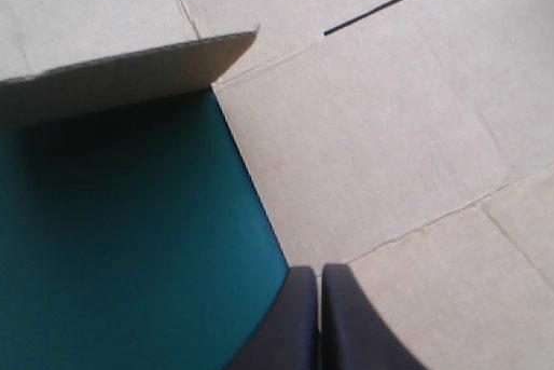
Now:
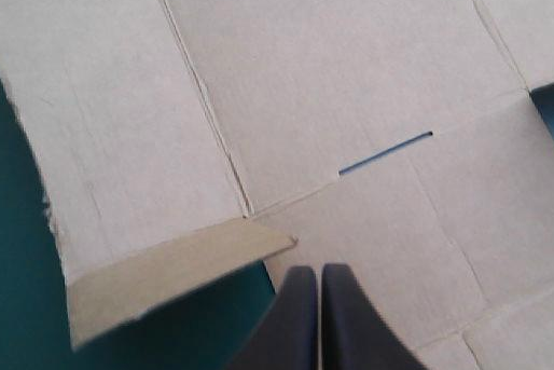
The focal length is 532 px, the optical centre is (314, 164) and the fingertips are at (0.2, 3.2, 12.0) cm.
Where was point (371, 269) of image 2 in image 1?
[365, 136]
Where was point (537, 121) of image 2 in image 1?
out of view
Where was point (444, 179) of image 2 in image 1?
[452, 31]
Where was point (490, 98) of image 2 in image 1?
out of view
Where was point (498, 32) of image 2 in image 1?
out of view
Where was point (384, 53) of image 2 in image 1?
out of view
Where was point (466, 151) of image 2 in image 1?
[477, 0]
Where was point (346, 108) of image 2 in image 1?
out of view
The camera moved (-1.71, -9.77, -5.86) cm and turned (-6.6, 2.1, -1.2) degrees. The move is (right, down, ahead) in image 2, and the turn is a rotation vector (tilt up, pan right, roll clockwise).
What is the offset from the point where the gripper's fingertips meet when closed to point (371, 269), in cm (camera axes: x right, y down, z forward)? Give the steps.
Same point in image 1: (365, 136)
Lens distortion: small
Without the rotation = (365, 136) rotated by (6.6, -2.1, 1.2) degrees = (347, 75)
Disparity in y = 75 − 269 = -194 px
Pixels from centre = 75 − 164 = -89 px
Depth = (focal length × move down − pixels from centre × move ahead) / disparity = (532 × (-9.77) − (-89) × (-5.86)) / (-194) = (-5197.64 − 521.54) / (-194) = -5719.18 / (-194) = 29.5 cm
Right of the camera = (x − centre x) × depth / focal length = (371 − 314) × 29.5 / 532 = 3.2 cm
Down from the camera = (y − centre y) × depth / focal length = (269 − 164) × 29.5 / 532 = 5.8 cm
From the fingertips = (right, down, depth) − fingertips = (3.2, 5.8, 29.5) − (0.2, 3.2, 12.0) = (3.0, 2.6, 17.5) cm
Between the fingers? no
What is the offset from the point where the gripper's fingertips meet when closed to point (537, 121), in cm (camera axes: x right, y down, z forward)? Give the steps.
Same point in image 1: out of view, so can't triangulate
Depth ≈ 30.7 cm
Right of the camera ≈ 12.7 cm
Down from the camera ≈ -2.5 cm
From the fingertips = (right, down, depth) − fingertips = (12.7, -2.5, 30.7) − (0.2, 3.2, 12.0) = (12.5, -5.7, 18.7) cm
Between the fingers? no
